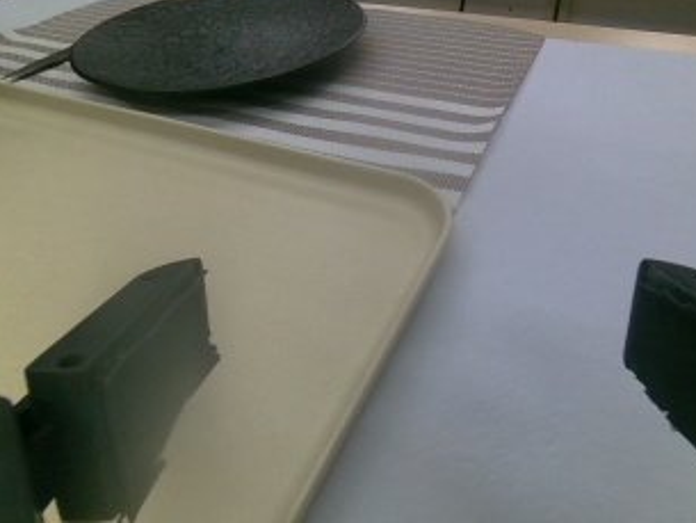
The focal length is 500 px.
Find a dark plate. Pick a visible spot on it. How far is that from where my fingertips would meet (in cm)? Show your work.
Where the fingertips would meet: pixel (410, 286), depth: about 11.2 cm
Dark plate: pixel (213, 39), depth: about 37.0 cm
Ahead = object depth - fingertip depth = 37.0 - 11.2 = 25.8 cm
Right of the fingertips: about -12.7 cm
Down from the fingertips: about -16.6 cm
Straight-line distance = sqrt(ahead^2 + right^2 + down^2) = sqrt(25.8^2 + (-12.7)^2 + (-16.6)^2) = 33.2 cm
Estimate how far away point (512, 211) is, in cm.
22.1
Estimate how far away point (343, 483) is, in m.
0.138
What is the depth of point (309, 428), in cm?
14.9
